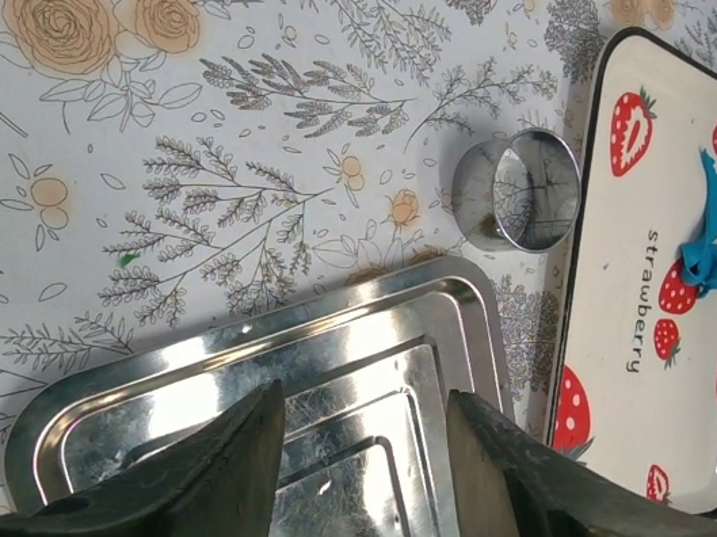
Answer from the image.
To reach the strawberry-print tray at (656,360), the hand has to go right.
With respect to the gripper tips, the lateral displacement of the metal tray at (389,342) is 10 mm right.
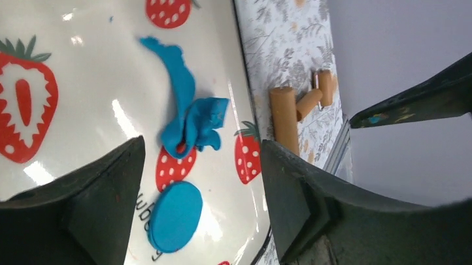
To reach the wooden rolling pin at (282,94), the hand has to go right.
